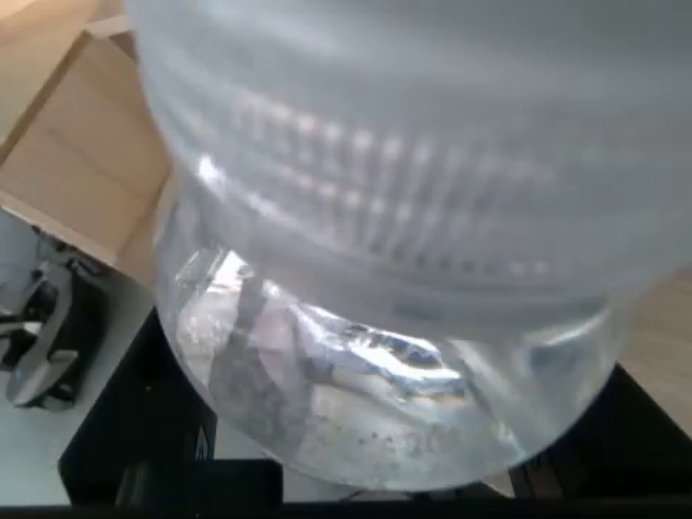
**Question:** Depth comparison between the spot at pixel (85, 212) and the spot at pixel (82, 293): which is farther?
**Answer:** The spot at pixel (82, 293)

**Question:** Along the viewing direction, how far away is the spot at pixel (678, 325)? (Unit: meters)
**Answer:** Approx. 0.380 m

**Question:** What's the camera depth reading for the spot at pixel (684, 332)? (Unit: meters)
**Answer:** Approx. 0.377 m

